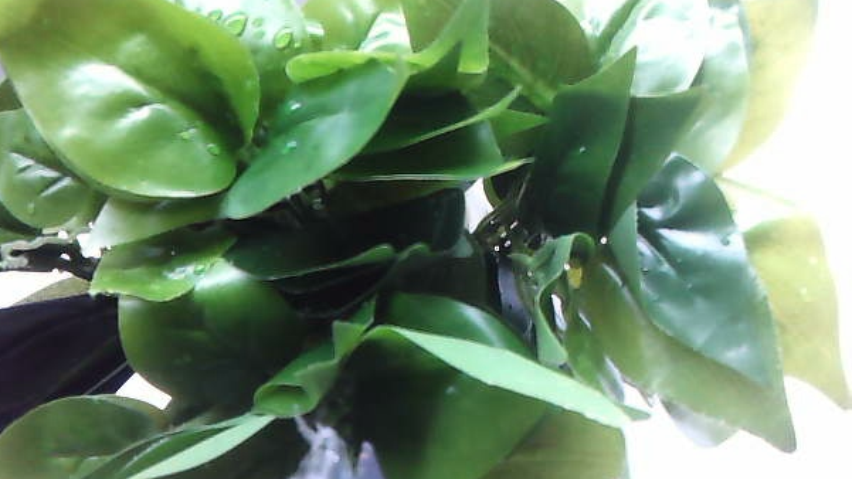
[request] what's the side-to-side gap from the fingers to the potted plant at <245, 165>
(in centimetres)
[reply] left: 3.5cm
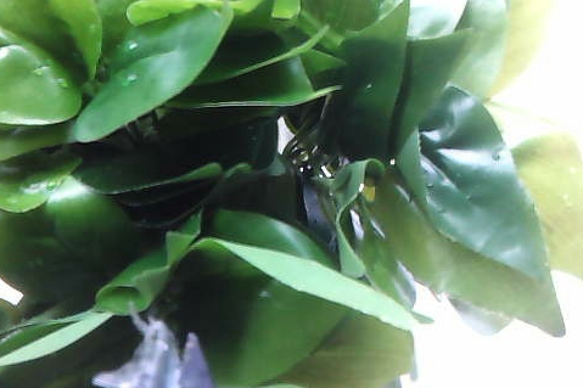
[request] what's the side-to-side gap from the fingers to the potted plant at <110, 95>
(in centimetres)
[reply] left: 2.6cm
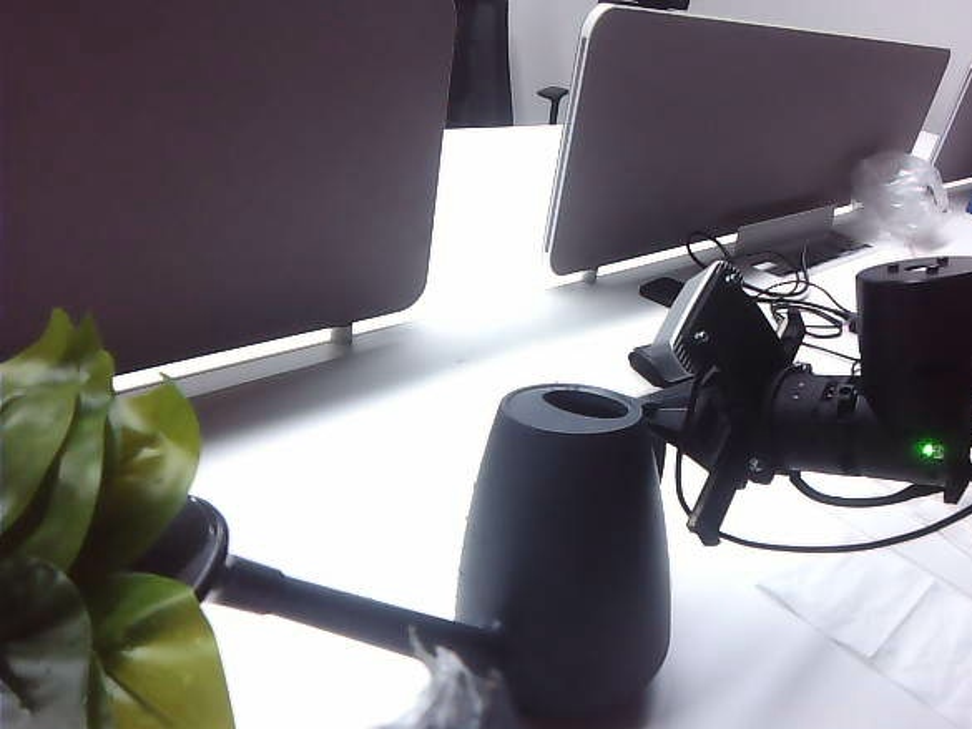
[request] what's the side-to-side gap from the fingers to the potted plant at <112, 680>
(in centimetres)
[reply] left: 9.3cm
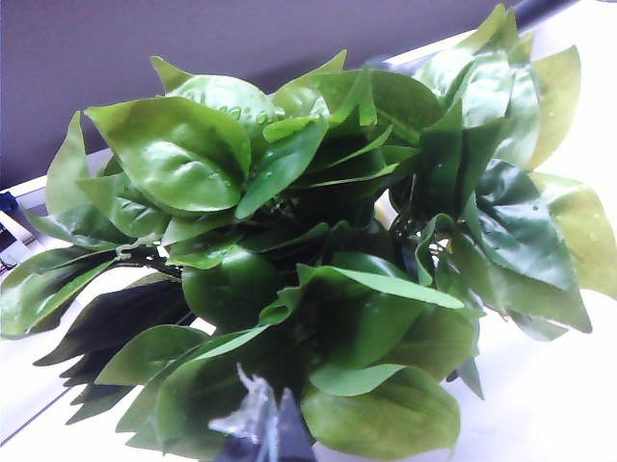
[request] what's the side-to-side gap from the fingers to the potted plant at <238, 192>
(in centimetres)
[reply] left: 2.8cm
